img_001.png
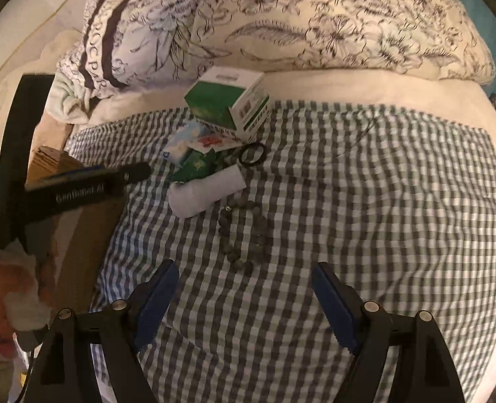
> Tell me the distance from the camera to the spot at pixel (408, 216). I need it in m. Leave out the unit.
0.200
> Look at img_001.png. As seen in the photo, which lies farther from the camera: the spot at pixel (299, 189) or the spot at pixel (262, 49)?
spot at pixel (262, 49)
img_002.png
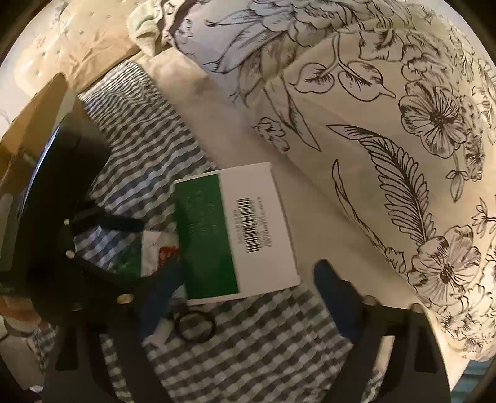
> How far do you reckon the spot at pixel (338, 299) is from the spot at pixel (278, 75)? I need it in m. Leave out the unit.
0.153
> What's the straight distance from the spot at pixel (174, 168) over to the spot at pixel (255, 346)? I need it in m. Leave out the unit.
0.198
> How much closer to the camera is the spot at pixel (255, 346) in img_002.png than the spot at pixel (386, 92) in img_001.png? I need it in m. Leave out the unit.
0.117
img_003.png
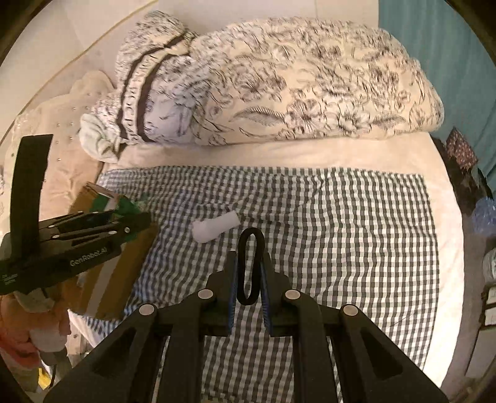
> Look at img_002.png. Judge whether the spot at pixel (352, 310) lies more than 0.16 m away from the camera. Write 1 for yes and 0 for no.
0
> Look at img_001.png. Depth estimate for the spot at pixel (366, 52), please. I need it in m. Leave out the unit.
0.248
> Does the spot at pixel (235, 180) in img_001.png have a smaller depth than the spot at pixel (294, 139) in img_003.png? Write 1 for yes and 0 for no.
1
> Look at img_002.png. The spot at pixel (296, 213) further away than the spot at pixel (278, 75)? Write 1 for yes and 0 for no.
1
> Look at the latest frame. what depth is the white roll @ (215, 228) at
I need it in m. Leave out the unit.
0.386
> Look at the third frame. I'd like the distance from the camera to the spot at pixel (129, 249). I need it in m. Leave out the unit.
0.349
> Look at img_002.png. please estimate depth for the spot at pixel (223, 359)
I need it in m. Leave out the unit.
0.137
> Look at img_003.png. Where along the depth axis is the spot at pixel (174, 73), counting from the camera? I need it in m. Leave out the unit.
0.423
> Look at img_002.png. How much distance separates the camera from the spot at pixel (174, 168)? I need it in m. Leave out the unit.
0.194
